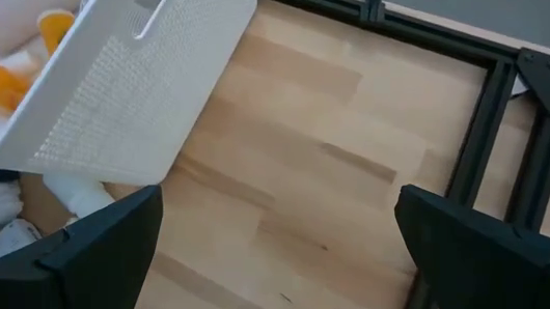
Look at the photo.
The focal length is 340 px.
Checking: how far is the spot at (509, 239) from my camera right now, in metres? 0.072 metres
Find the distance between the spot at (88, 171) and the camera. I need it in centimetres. 25.7 centimetres
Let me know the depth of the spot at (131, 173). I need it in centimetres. 31.0 centimetres
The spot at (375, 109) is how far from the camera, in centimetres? 36.2 centimetres
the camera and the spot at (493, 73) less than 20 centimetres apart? nope
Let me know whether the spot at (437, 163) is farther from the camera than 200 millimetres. yep
